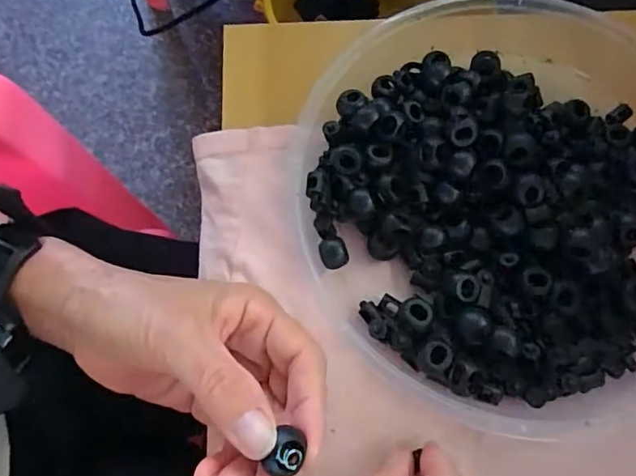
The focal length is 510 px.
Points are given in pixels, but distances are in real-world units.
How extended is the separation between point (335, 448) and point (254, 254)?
10.8 centimetres

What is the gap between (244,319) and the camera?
0.237 metres

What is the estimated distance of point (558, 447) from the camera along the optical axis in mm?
253

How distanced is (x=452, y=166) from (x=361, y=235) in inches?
2.44

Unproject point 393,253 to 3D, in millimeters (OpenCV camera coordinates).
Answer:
(42, 8, 280)

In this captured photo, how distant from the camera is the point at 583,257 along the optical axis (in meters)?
0.253

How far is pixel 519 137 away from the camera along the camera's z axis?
0.872 ft

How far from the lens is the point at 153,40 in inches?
37.18

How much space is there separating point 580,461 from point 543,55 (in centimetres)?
23.1

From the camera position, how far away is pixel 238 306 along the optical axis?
0.784 ft

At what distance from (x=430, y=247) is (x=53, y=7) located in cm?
98.3

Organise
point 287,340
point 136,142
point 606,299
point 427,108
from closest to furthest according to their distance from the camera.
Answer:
point 287,340 → point 606,299 → point 427,108 → point 136,142

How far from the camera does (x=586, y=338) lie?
25.7 cm

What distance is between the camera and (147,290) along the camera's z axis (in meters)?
0.239

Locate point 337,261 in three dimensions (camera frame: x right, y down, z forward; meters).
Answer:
(0.011, 0.012, 0.271)

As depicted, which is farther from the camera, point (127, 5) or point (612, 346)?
point (127, 5)

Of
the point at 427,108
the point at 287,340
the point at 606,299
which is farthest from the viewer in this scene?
the point at 427,108

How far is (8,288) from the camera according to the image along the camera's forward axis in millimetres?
258

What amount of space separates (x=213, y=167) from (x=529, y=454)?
0.227 meters

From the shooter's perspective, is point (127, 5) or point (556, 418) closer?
point (556, 418)

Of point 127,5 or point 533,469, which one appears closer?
point 533,469

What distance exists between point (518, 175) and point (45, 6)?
1.010m

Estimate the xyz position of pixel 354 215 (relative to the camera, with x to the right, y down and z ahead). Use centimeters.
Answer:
(2.0, -1.3, 28.1)
